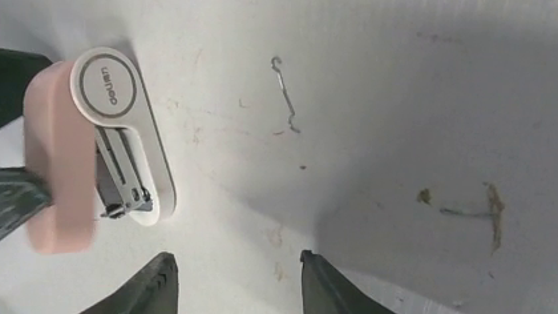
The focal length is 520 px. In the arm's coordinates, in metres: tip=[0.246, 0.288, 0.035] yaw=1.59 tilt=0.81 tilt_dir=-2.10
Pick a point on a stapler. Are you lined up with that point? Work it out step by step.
Stapler: at (93, 145)
Where the gripper would land if it went straight down: (281, 238)
Offset right in the image: about -0.058 m
Offset up in the image: about 0.023 m
Image right, in the arm's axes = (cos(yaw), sin(yaw)) = (cos(1.59), sin(1.59)) = (-0.019, 1.000)
Image up, in the arm's axes = (-sin(yaw), cos(yaw)) = (-1.000, -0.019)
Move = offset right * image right + offset up * image up = -0.058 * (-0.019, 1.000) + 0.023 * (-1.000, -0.019) = (-0.022, -0.058) m
Goal = tip + move = (0.246, 0.288) + (-0.022, -0.058) = (0.224, 0.230) m
Length of the move = sqrt((-0.022)^2 + (-0.058)^2) = 0.062 m
Lined up (within 0.02 m)? 0.062 >= 0.02, so no
